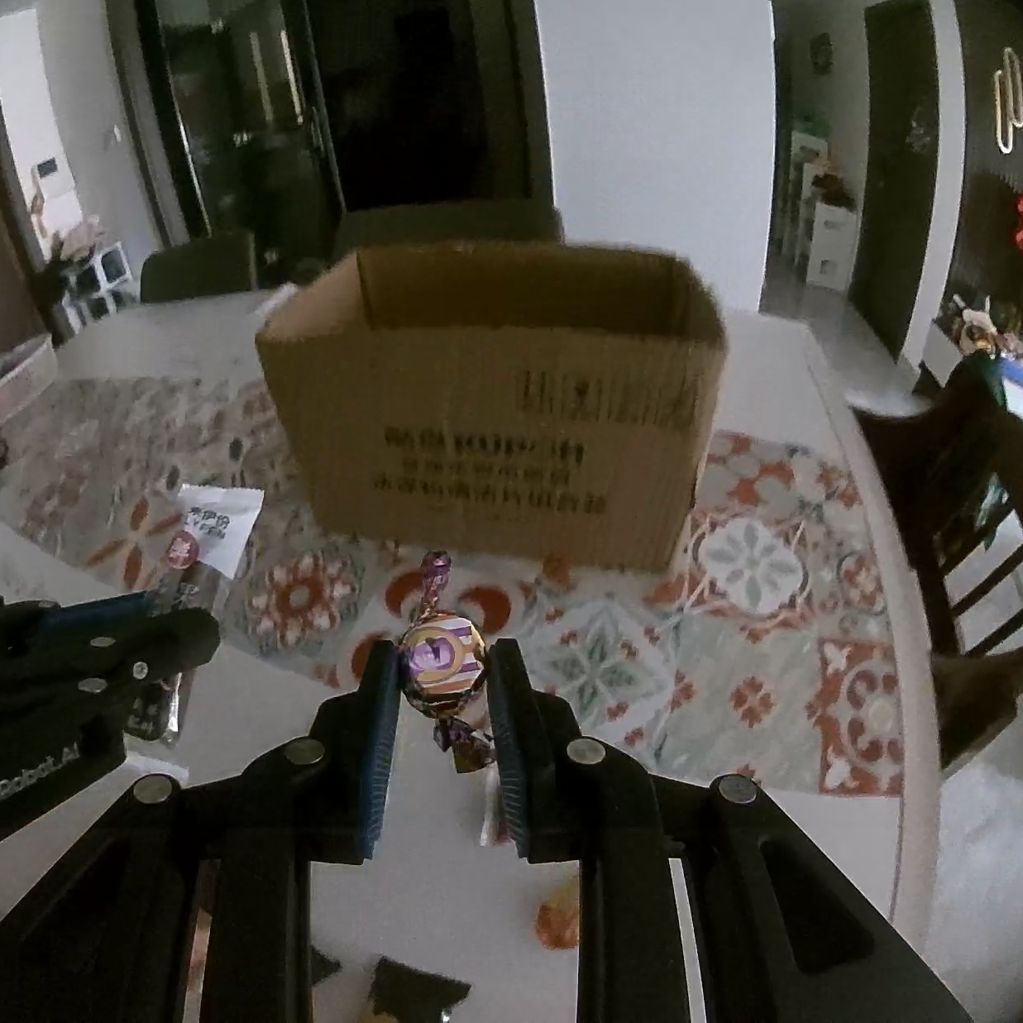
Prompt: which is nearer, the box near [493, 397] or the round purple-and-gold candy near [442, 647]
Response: the round purple-and-gold candy

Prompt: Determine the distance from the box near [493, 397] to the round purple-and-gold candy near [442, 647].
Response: ~15 centimeters

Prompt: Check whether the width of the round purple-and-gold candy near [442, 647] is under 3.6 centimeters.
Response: Yes.

